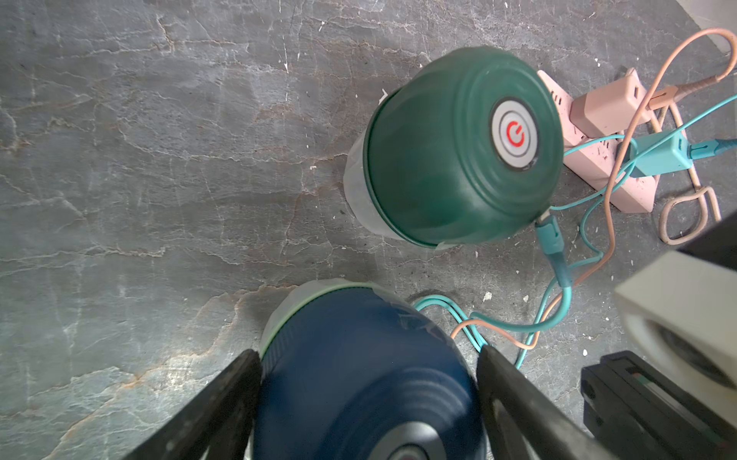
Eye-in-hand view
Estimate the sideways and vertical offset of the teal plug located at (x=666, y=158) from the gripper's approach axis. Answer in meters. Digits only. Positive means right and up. (0.298, 0.023)
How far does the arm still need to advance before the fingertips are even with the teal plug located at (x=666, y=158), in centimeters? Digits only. 19.1
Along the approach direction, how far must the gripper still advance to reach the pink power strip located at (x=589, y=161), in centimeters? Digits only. 20.6
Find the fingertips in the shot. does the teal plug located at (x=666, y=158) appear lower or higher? Higher.
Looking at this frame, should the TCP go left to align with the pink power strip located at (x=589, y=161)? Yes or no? No.
